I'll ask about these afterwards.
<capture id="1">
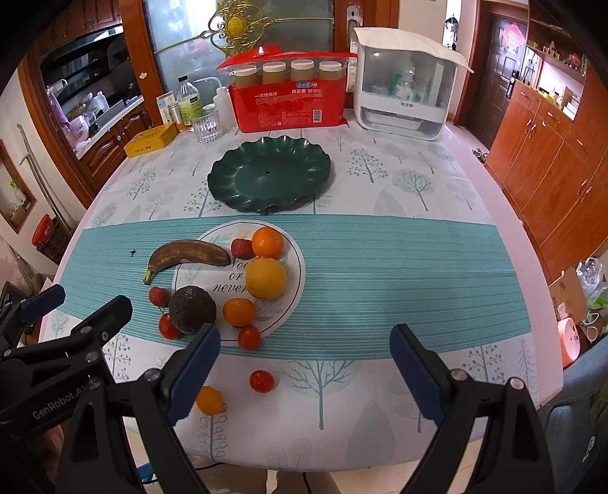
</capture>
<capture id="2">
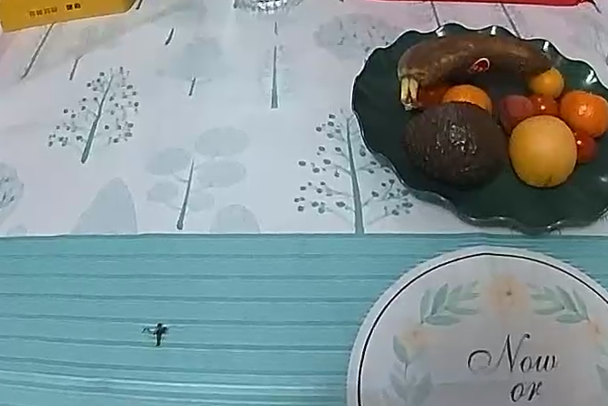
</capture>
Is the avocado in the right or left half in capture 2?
Right.
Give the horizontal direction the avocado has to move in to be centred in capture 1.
Right.
